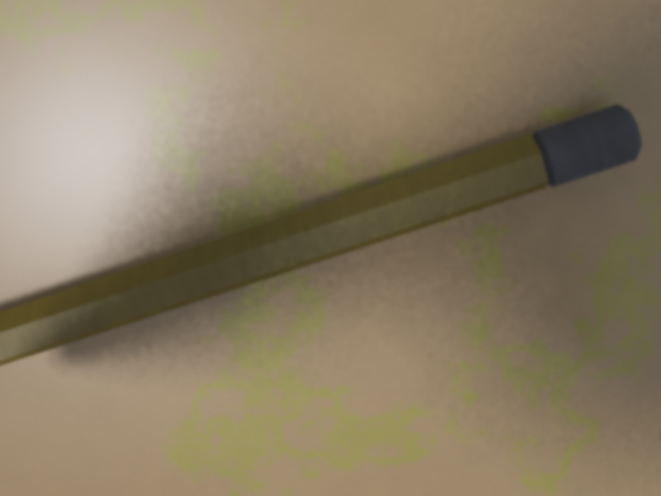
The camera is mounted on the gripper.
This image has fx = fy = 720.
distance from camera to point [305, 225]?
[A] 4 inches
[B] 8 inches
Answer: [A] 4 inches
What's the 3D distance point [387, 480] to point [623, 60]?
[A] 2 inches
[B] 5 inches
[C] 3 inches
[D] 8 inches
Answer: [C] 3 inches
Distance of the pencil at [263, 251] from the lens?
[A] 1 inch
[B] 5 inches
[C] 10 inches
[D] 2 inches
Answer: [B] 5 inches
